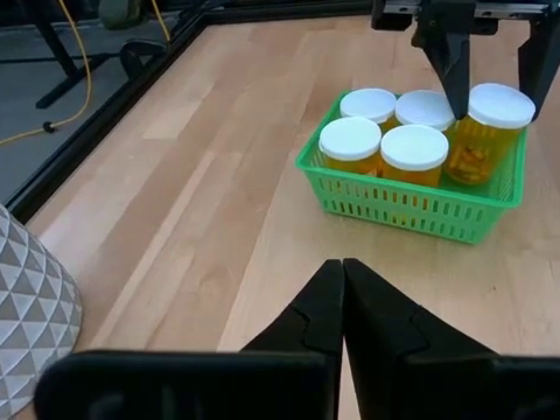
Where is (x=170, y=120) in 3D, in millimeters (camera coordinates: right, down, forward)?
(-133, -109, 468)

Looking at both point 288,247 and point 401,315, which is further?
point 288,247

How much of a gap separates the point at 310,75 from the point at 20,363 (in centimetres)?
42.6

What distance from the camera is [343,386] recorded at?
21.8 cm

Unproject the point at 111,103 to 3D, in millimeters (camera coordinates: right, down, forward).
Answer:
(-218, -139, 500)

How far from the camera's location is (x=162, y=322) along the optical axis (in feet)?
0.883

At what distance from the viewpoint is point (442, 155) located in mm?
247

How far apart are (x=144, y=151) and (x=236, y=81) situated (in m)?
0.168

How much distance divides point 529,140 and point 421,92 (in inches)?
5.09

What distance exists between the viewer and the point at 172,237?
0.327 metres

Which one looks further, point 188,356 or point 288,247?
point 288,247

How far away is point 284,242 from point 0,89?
336.5cm

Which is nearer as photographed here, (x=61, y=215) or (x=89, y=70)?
(x=61, y=215)

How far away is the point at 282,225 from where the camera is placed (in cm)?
31.6

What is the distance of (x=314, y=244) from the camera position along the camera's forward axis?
296 mm

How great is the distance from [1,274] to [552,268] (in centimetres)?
33.7

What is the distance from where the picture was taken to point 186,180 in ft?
1.248

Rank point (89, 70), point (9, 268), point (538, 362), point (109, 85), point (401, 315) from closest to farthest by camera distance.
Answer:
point (538, 362)
point (401, 315)
point (9, 268)
point (109, 85)
point (89, 70)

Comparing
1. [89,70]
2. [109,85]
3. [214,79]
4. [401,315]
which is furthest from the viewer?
[89,70]

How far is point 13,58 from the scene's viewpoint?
3247mm

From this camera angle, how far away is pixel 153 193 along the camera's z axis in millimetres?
375

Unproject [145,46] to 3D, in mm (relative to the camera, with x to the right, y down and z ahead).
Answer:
(-203, -247, 578)

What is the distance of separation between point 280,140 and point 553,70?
9.54 inches
